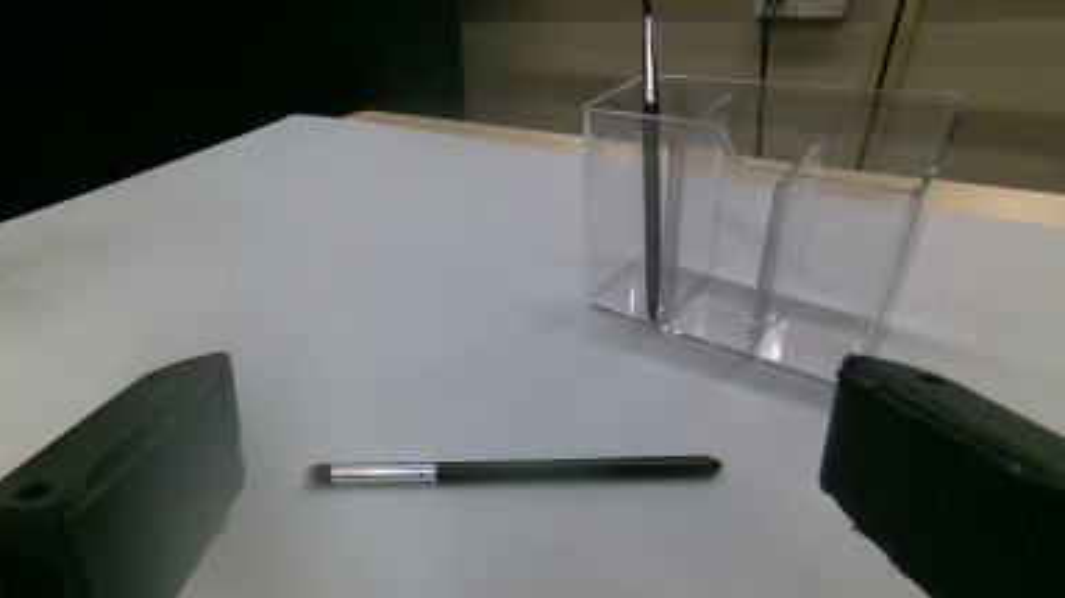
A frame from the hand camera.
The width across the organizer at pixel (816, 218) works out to 5.0 inches.
